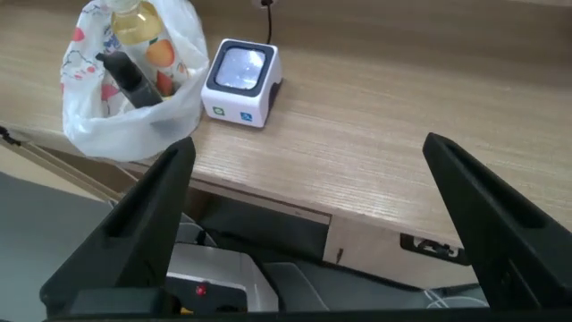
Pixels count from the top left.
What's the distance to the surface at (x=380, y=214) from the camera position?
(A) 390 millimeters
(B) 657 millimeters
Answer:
(A)
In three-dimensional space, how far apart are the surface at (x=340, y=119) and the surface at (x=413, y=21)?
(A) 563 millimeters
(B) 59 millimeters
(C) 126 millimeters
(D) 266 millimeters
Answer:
(D)
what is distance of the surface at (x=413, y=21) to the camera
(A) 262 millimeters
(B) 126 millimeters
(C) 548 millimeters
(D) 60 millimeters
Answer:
(C)
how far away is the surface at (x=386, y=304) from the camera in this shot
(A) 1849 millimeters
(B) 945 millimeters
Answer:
(B)
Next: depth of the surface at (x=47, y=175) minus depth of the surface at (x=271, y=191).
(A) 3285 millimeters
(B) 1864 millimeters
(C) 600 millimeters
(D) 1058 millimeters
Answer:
(C)
